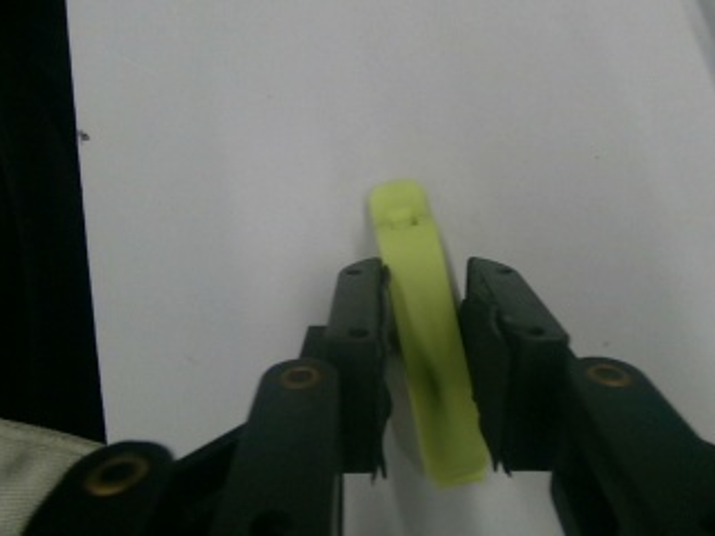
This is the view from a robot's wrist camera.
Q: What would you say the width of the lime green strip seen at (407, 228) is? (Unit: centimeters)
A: 1.1 centimeters
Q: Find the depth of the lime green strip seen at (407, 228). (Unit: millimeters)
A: 98 millimeters
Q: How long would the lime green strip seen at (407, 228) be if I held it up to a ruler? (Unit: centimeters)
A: 6.6 centimeters
